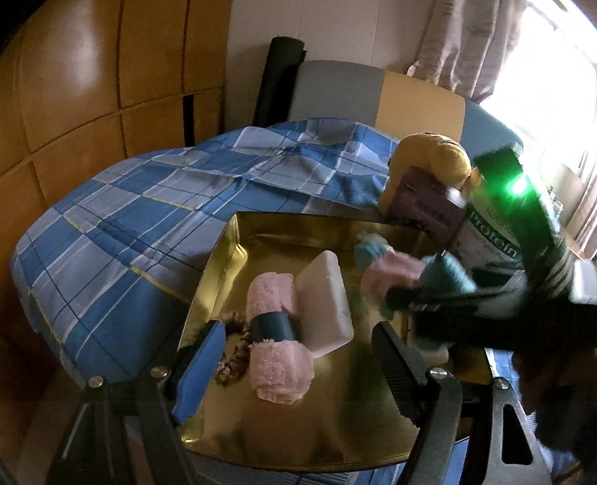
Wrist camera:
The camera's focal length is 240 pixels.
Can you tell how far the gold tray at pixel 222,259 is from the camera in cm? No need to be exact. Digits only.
27
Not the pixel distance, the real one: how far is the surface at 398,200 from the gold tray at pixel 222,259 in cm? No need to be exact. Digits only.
25
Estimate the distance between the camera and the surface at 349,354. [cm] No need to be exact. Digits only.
22
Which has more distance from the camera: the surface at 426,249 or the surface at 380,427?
surface at 426,249
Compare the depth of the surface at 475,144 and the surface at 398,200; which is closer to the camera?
surface at 398,200
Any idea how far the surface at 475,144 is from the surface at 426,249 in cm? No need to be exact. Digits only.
87
